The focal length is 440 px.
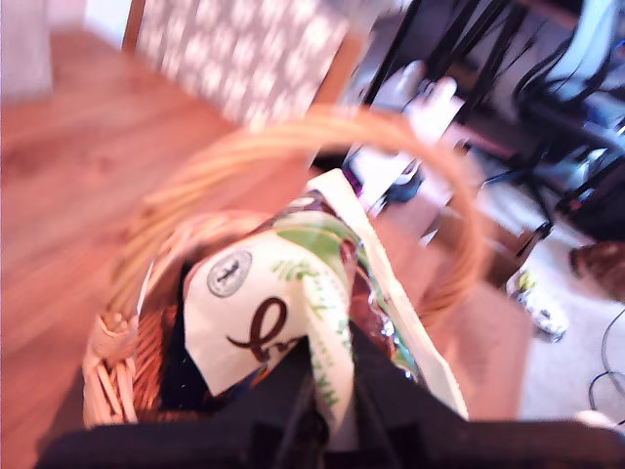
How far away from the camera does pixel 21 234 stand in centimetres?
37.2

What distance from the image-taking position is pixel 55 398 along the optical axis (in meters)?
0.297

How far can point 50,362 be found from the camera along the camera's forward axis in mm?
311

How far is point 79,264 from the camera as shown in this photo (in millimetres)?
371

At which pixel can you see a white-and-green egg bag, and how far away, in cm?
(294, 313), 11.0 cm

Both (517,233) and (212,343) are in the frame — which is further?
(517,233)

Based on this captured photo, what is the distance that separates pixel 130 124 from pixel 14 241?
20.7cm

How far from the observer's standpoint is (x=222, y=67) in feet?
1.921

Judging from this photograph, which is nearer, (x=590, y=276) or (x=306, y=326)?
(x=306, y=326)

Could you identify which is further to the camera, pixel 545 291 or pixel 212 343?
pixel 545 291

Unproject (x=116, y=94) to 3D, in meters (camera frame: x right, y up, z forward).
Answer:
(-0.250, 0.179, 0.547)

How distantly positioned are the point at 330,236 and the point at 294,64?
0.463m

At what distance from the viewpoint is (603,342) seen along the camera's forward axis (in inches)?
68.74

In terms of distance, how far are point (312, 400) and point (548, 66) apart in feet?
7.572

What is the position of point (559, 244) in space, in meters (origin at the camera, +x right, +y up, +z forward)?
(1.165, -0.024, 2.158)

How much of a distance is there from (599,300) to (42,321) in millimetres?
2162

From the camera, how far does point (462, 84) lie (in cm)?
269.9

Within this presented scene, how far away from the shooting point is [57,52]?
563mm
